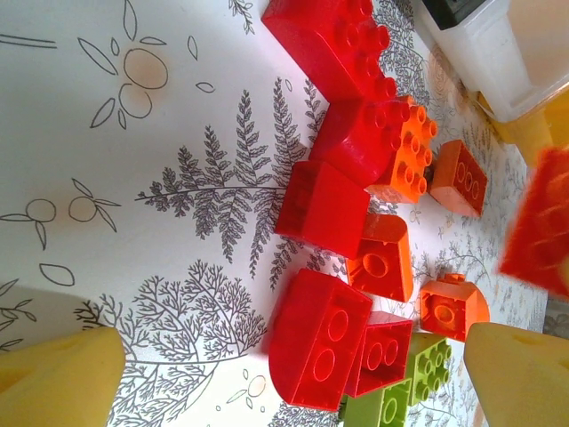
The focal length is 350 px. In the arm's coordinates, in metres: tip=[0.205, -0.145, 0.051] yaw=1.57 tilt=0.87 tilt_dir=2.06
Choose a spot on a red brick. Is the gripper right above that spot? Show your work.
Red brick: pixel (320, 348)
Spot straight below the gripper: (211, 307)
Error right in the image ≈ 0.035 m
Error up in the image ≈ -0.021 m
Image right, in the arm's axes = (cos(yaw), sin(yaw)) = (cos(1.57), sin(1.57)) = (0.001, 1.000)
Image up, in the arm's axes = (-sin(yaw), cos(yaw)) = (-1.000, 0.001)
Move = error right * image right + error up * image up = 0.035 * (0.001, 1.000) + (-0.021) * (-1.000, 0.001) = (0.021, 0.035) m
Goal = tip + move = (0.205, -0.145) + (0.021, 0.035) = (0.226, -0.110) m
Length of the move = sqrt(0.021^2 + 0.035^2) = 0.041 m
Lined up (within 0.02 m)? 0.041 >= 0.02, so no
